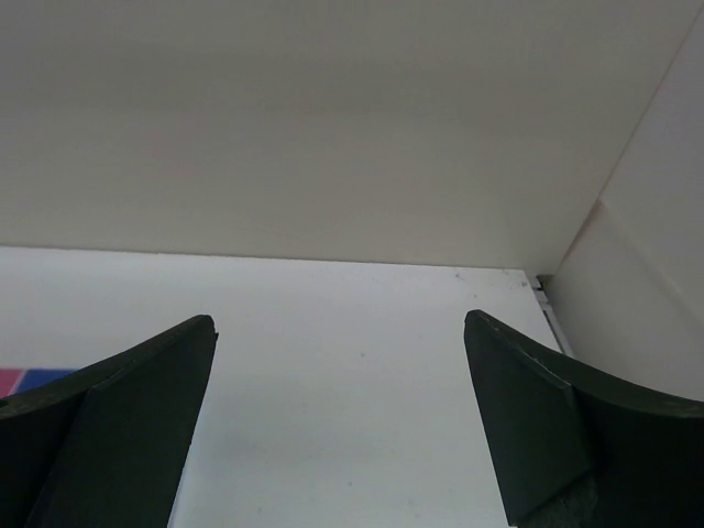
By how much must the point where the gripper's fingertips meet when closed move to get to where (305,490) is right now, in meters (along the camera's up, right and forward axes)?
(-0.193, -0.042, 0.263)

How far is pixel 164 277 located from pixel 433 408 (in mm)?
398

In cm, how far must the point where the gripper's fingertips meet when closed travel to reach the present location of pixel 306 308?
44.0

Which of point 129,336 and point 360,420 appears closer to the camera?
point 360,420

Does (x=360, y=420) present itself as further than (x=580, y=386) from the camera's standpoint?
Yes

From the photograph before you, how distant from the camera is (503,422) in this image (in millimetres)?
112

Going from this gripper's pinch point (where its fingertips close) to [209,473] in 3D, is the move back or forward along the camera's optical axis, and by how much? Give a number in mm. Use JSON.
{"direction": "forward", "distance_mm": 266}

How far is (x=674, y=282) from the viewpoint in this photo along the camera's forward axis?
0.469 metres

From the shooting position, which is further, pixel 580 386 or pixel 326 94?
pixel 326 94

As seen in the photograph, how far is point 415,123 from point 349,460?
383mm

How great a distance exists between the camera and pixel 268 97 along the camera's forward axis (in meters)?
0.491

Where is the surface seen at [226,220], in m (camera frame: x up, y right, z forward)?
(0.065, -0.179, 0.605)

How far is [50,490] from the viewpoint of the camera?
0.070 meters

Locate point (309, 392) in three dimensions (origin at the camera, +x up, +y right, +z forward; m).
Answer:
(-0.141, -0.050, 0.491)

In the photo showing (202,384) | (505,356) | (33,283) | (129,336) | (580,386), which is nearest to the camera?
(580,386)

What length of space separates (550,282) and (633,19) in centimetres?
39.6

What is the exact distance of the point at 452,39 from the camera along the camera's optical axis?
455 mm

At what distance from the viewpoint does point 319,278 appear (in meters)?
0.628

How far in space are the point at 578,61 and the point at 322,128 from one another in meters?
0.294

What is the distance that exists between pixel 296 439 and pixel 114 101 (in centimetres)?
42.4

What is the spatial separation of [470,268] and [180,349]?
0.601 metres

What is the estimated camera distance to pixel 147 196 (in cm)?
57.4

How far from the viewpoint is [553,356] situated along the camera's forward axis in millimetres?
100

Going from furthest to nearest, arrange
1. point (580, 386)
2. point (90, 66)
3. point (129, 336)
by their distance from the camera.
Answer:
1. point (129, 336)
2. point (90, 66)
3. point (580, 386)

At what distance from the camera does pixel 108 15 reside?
429 mm

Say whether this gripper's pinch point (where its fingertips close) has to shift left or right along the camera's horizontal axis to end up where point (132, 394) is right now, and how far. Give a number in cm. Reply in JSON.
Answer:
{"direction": "left", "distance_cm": 4.4}

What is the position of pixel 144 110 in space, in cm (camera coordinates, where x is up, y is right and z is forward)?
(18.0, -24.1, 49.6)
